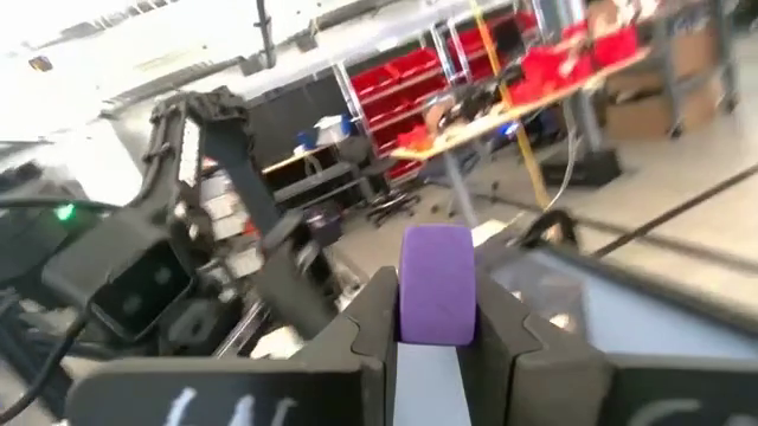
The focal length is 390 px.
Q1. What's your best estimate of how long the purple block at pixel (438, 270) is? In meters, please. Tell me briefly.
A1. around 0.025 m

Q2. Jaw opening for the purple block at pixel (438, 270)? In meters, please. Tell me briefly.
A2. I'd put it at 0.016 m.

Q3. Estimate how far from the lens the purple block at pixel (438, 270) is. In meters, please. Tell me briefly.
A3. Approximately 0.081 m.

